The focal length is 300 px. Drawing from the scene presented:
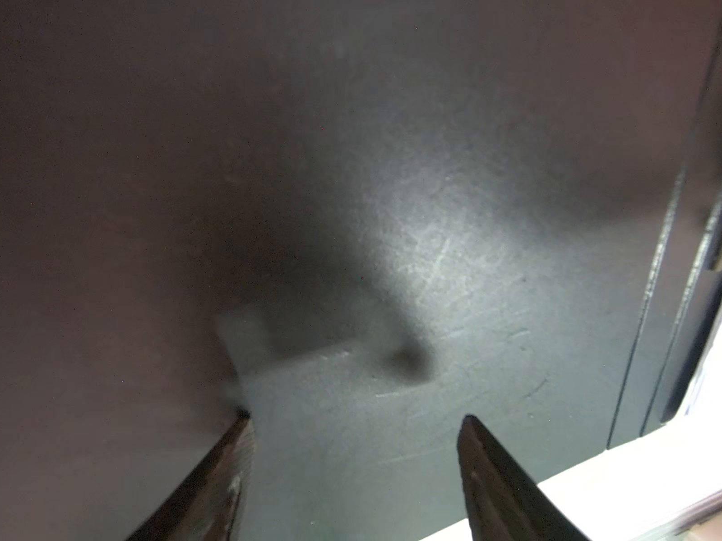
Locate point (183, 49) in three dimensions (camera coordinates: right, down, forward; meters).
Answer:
(-0.030, -0.035, 0.050)

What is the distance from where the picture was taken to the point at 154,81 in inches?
1.99

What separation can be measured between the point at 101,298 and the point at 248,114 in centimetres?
4.9

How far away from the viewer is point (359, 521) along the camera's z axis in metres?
0.14

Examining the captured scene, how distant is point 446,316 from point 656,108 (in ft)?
0.24

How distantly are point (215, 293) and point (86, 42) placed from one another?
0.154ft

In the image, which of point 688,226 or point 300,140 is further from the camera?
point 688,226

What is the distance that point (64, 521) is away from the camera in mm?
89

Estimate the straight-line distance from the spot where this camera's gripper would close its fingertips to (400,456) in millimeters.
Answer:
39

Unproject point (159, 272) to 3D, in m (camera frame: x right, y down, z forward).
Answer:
(-0.044, 0.000, 0.065)

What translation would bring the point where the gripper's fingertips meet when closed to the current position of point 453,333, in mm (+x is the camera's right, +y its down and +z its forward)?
(34, -31, 5)

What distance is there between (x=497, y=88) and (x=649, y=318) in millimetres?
117

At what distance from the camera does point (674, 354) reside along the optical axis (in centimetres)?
14.4

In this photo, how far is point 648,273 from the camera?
0.369 feet

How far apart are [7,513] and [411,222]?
135mm

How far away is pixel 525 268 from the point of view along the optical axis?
0.312 feet

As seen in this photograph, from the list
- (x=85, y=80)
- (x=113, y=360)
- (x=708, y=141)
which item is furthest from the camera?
(x=708, y=141)

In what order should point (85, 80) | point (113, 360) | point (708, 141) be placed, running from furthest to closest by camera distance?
point (708, 141)
point (113, 360)
point (85, 80)

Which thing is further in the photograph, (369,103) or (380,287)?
(380,287)

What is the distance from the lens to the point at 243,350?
8.0 centimetres

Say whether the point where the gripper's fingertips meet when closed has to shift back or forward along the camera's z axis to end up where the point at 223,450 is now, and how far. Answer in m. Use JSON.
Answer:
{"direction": "back", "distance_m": 0.018}

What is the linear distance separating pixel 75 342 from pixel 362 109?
0.08 meters

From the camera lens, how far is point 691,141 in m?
0.09

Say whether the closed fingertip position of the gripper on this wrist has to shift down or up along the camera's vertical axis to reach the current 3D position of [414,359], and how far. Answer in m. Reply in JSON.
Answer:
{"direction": "up", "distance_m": 0.023}

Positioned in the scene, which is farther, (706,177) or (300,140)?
(706,177)

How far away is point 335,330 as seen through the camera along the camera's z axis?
3.35 inches

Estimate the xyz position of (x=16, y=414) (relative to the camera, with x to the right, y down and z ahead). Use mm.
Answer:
(-83, 32, 70)
